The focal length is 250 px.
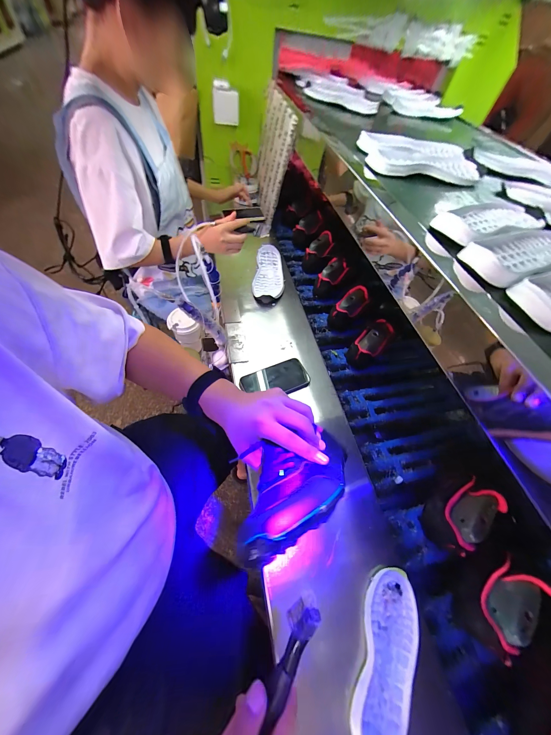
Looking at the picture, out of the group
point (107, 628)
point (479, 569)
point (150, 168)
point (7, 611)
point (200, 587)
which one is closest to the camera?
point (7, 611)

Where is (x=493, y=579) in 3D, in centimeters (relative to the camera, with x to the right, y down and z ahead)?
(36.2, 35.2, 41.2)

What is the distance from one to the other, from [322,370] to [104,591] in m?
0.553

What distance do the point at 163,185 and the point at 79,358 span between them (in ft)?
1.913

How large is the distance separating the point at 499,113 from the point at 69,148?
2302 mm

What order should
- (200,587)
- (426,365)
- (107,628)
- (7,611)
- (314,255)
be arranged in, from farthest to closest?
(314,255) → (426,365) → (200,587) → (107,628) → (7,611)

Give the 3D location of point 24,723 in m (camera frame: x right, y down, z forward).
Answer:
(-0.203, 0.287, 0.200)

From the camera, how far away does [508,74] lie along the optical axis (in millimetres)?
1067

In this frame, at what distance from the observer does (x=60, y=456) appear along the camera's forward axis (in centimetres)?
26.6

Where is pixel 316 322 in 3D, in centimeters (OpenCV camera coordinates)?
(13.4, -14.5, 80.4)

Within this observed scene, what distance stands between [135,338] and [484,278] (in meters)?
0.511

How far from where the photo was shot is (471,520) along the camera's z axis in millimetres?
444

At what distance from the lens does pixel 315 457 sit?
10.56 inches

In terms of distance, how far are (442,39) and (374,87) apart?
24.8 centimetres

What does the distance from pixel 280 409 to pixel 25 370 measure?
24.9 centimetres

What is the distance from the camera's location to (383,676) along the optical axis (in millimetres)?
352

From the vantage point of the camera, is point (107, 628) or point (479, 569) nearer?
point (107, 628)

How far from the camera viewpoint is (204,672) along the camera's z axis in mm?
432

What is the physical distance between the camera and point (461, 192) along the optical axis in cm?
57.2

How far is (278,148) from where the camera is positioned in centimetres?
89.2

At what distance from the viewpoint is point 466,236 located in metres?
0.382

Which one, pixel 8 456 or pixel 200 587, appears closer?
pixel 8 456

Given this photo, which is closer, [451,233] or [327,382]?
[451,233]
